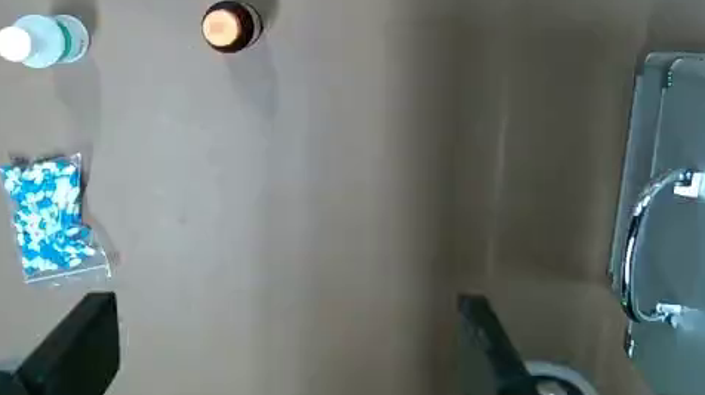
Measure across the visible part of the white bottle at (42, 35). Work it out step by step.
Physical span ~ 4.5 cm
Edge pixels: (42, 15), (42, 67)
Span in pixels = 67 - 15 = 52 px
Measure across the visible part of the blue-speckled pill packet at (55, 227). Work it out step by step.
Physical span ~ 13.2 cm
Edge pixels: (38, 160), (69, 281)
Span in pixels = sqrt((69 - 38)**2 + (281 - 160)**2) = 125 px
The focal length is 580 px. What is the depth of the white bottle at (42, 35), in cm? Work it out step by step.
Distance from the camera = focal length * physical span / span in pixels = 580 * 4.5 / 52 = 50.2 cm
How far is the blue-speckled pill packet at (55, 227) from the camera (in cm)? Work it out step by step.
Distance from the camera = focal length * physical span / span in pixels = 580 * 13.2 / 125 = 61.2 cm
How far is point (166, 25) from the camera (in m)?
0.556
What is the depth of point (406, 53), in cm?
55.7
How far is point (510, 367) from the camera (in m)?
0.106
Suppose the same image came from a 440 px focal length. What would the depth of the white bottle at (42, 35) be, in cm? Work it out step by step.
Distance from the camera = focal length * physical span / span in pixels = 440 * 4.5 / 52 = 38.1 cm
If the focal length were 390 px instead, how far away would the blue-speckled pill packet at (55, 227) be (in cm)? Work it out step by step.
Distance from the camera = focal length * physical span / span in pixels = 390 * 13.2 / 125 = 41.2 cm
